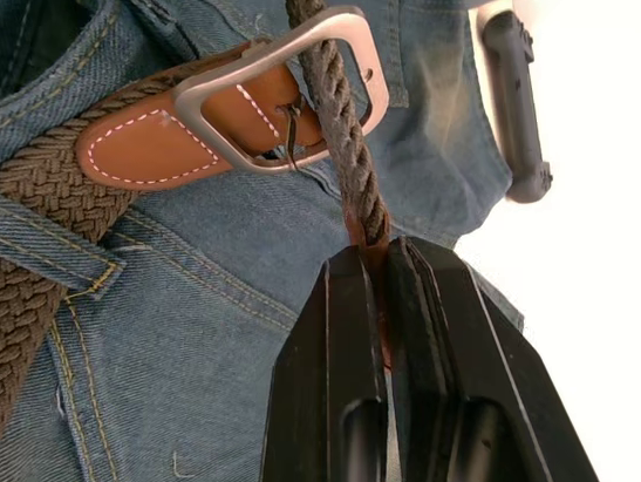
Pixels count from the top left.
In camera coordinates, point x=452, y=178 has a depth of 30 cm.
In camera coordinates, the silver buckle at x=272, y=93 has a depth of 10 cm.
In camera coordinates, point x=518, y=120 has a depth of 42 cm.
In camera coordinates, point x=84, y=357 has a depth of 14 cm.
In camera coordinates, point x=496, y=192 has a depth of 38 cm.
In camera coordinates, point x=6, y=21 has a depth of 12 cm.
